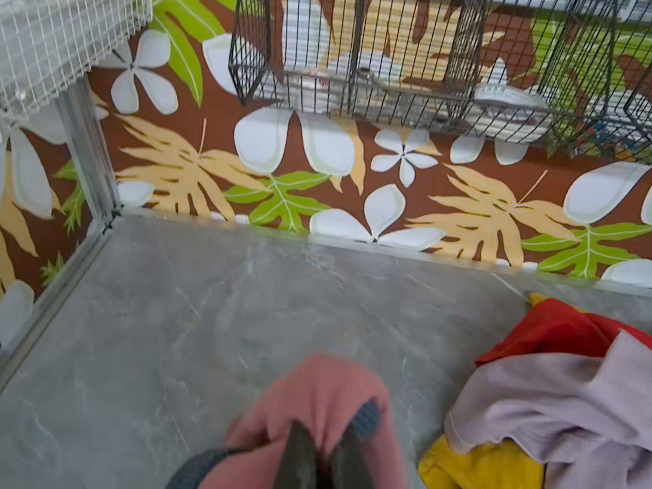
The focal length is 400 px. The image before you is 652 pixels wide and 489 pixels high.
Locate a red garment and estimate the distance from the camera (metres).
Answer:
(573, 332), 0.457 metres

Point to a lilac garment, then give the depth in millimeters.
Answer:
(648, 436), 339 millimeters

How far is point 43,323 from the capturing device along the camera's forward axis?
531 mm

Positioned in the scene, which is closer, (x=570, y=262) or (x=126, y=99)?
(x=126, y=99)

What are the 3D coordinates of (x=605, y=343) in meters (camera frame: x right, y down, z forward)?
(0.296, 0.096, 0.439)

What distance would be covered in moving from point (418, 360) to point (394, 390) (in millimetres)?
54

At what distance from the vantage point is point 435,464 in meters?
0.453

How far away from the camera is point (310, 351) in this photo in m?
0.540

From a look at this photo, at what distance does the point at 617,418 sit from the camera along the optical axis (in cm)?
34.7

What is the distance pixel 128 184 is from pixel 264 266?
288mm

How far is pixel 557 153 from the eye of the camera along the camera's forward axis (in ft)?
1.852

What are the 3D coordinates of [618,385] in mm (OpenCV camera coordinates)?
(247, 110, 353)

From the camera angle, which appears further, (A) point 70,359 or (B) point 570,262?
(B) point 570,262

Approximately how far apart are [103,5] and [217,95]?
0.203m

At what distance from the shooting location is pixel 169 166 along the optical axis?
0.655 m

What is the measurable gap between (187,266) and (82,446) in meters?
0.250

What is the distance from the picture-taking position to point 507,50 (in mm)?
474

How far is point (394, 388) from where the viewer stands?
20.40 inches

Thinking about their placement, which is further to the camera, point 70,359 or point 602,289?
point 602,289
